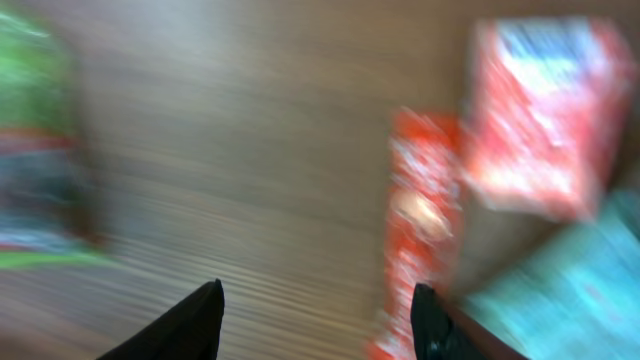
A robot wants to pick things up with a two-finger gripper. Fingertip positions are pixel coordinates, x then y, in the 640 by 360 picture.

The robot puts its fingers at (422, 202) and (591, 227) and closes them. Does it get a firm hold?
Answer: No

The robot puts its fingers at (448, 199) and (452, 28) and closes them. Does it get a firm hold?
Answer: No

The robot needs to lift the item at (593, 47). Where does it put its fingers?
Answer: [[432, 117], [617, 128]]

